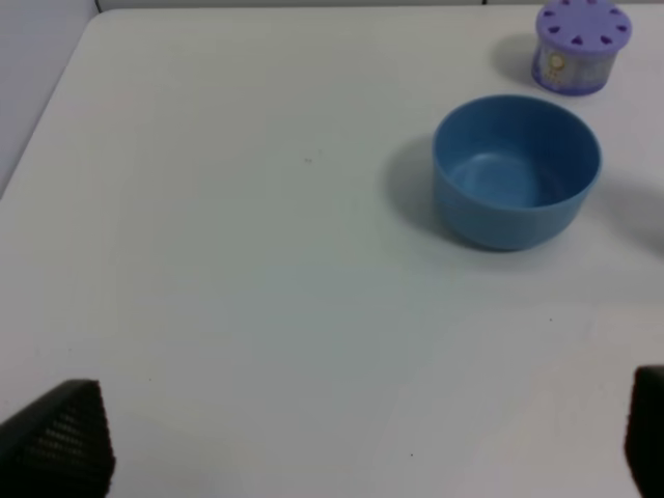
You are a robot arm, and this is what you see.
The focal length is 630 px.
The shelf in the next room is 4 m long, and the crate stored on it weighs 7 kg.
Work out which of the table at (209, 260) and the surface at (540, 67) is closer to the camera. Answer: the table at (209, 260)
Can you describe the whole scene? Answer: A pale, nearly bare surface fills most of the view, with a blue bowl and a small purple-topped container toward the upper right. Dark gripper fingers show at the lower left and right edges.
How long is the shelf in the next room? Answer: The shelf is 4 m long.
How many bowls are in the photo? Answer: There is one bowl.
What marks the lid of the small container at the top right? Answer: Dark, heart-like shapes arranged in a ring
